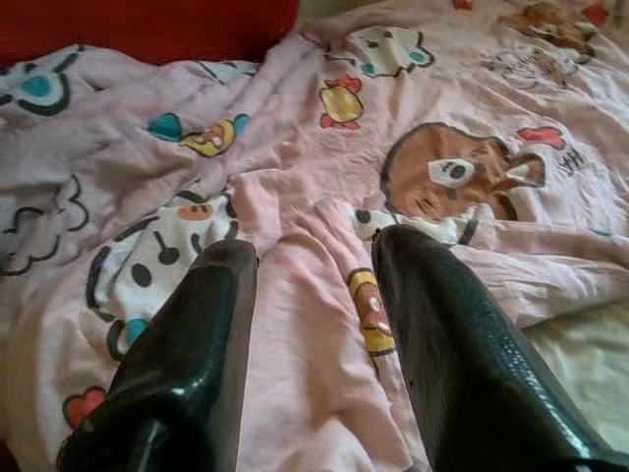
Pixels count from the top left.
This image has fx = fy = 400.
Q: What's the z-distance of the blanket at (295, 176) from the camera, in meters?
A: Its depth is about 0.477 meters.
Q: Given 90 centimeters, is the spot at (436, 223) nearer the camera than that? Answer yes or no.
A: yes
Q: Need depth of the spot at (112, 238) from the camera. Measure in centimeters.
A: Its depth is about 38.7 centimeters.
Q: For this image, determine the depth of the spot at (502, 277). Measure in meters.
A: I'd estimate 0.358 meters.
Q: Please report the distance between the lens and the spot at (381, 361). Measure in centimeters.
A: It's roughly 30.2 centimeters from the lens.
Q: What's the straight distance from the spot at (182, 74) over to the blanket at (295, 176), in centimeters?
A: Approximately 20.1 centimeters.
